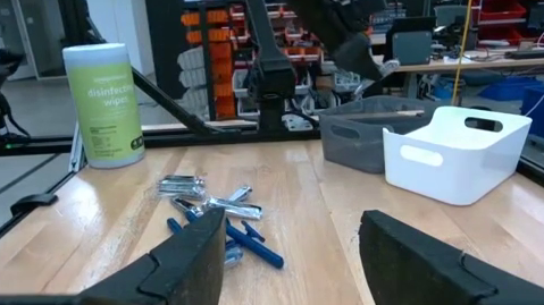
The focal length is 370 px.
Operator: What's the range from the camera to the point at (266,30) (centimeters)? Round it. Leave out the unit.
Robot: 73
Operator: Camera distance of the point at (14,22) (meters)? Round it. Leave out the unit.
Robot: 4.55
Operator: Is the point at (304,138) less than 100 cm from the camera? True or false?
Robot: true
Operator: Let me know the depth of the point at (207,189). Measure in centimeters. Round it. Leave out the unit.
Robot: 56
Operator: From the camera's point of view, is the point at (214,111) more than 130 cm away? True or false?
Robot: true
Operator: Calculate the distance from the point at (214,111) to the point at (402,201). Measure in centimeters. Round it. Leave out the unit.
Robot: 223
